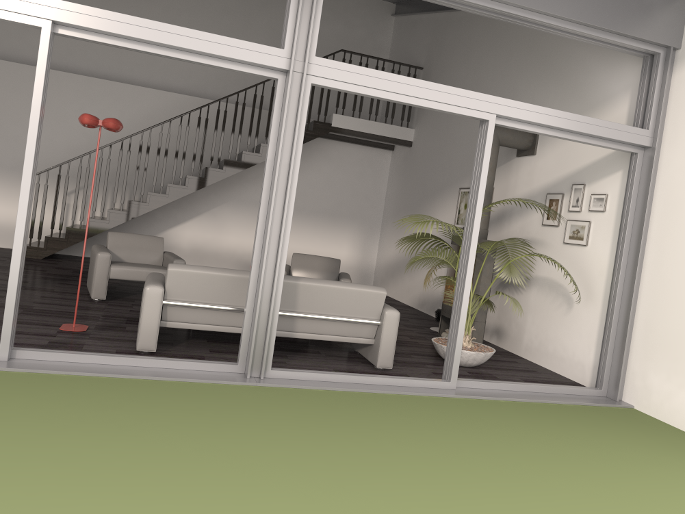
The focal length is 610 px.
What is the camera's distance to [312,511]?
2.58 m

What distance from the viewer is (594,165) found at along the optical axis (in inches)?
235

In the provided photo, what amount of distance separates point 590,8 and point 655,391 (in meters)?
3.14

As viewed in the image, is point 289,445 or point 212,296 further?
point 212,296

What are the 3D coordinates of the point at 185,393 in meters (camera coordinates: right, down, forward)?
(-0.99, 0.86, 3.86)

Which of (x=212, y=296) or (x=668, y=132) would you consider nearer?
(x=212, y=296)

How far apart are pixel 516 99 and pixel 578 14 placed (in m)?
2.74

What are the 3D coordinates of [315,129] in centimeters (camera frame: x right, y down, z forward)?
(-46, -215, 1014)

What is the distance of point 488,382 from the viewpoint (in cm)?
502

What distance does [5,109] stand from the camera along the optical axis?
31.9ft

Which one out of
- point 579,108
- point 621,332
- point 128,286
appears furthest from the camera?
point 128,286

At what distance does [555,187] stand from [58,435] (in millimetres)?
5378

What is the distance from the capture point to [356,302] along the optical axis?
16.7 feet

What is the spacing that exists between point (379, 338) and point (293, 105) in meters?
2.10

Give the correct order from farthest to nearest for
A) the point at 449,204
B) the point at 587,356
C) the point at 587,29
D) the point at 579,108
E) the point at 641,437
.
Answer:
the point at 449,204 → the point at 579,108 → the point at 587,356 → the point at 587,29 → the point at 641,437

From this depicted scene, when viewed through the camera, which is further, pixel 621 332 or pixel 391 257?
pixel 391 257

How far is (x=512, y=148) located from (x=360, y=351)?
318 centimetres

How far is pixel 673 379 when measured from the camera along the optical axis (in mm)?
4811

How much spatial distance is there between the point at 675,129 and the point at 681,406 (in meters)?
2.26

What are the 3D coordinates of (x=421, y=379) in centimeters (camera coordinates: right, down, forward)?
(62, 96, 479)

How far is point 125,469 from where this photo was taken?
2711 millimetres

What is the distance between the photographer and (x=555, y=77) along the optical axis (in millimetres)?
6764

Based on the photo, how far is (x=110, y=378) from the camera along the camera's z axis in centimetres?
397
